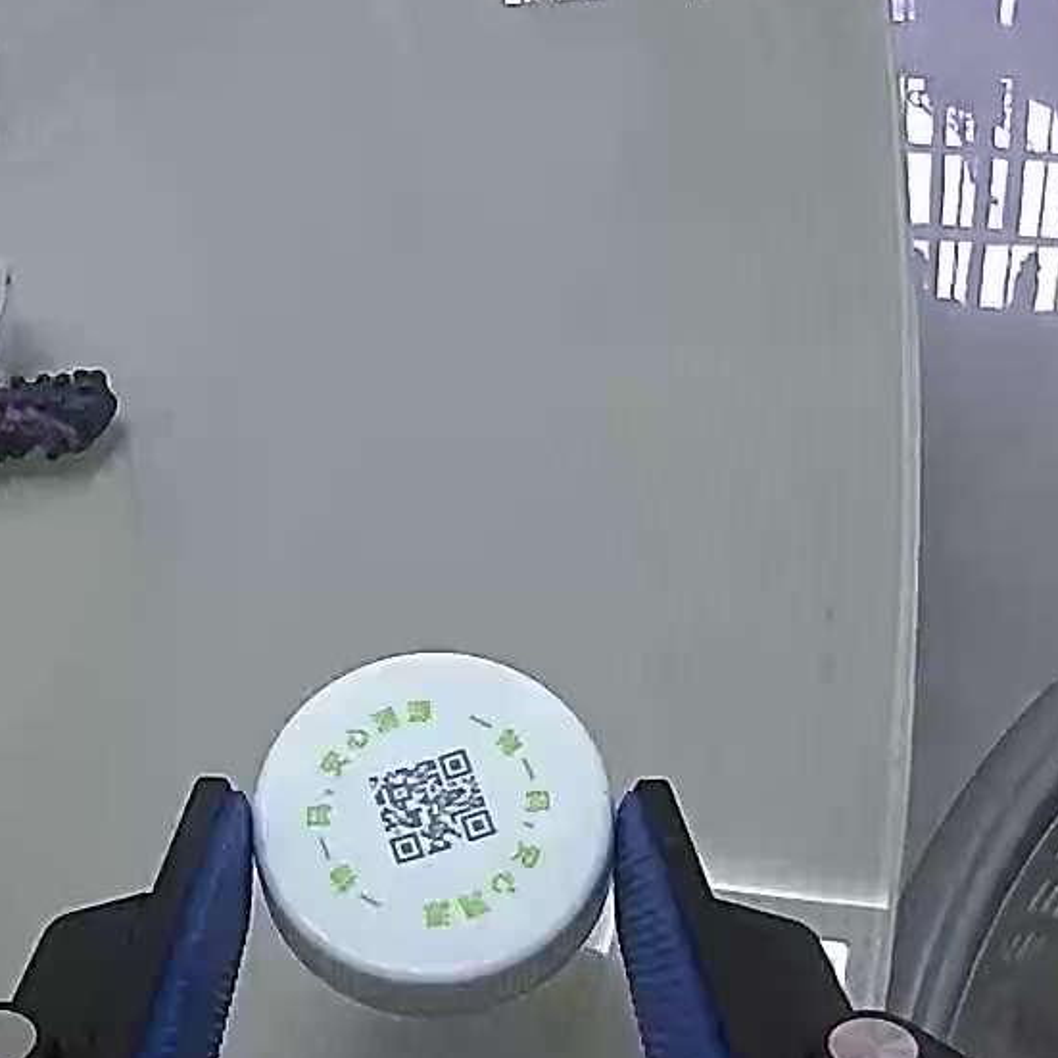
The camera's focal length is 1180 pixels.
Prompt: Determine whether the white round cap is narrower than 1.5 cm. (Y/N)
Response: N

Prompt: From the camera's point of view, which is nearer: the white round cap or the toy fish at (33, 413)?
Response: the white round cap

